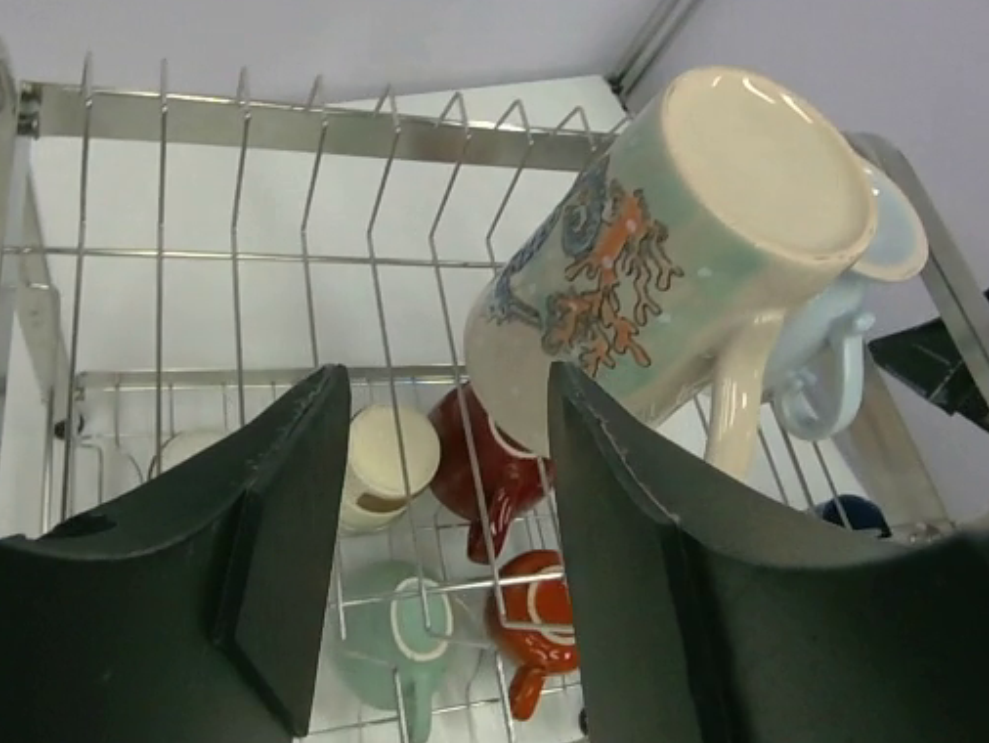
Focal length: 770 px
<question>Sideways bump of the red cup at 513,483 with the gripper: trailing edge is left or right, camera view?</question>
<answer>Left</answer>
<question>Seen from the camera, to align the gripper with the red cup at 513,483, should I move the red cup at 513,483 left or right?</question>
<answer>Left</answer>
